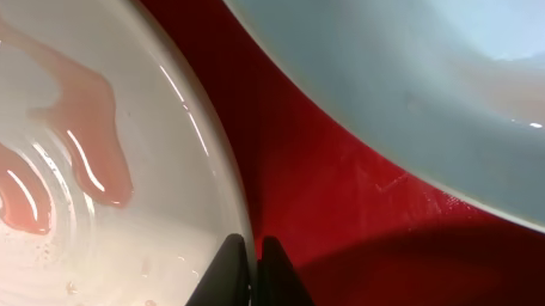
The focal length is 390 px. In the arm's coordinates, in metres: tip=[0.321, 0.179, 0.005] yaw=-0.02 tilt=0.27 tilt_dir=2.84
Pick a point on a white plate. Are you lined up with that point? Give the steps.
White plate: at (130, 252)
Going straight down, the gripper lands at: (261, 225)
Gap right in the picture ~ -0.042 m
Gap up in the picture ~ -0.018 m
Picture right, in the arm's axes = (cos(yaw), sin(yaw)) = (cos(-0.02), sin(-0.02)) = (1.000, -0.020)
Picture up, in the arm's axes = (-sin(yaw), cos(yaw)) = (0.020, 1.000)
Move = gap right * picture right + gap up * picture up = -0.042 * (1.000, -0.020) + (-0.018) * (0.020, 1.000) = (-0.042, -0.017) m
Goal = tip + move = (0.321, 0.179) + (-0.042, -0.017) = (0.279, 0.162) m
Distance to move = sqrt((-0.042)**2 + (-0.017)**2) = 0.045 m
Lined up (within 0.02 m)? 0.045 >= 0.02, so no
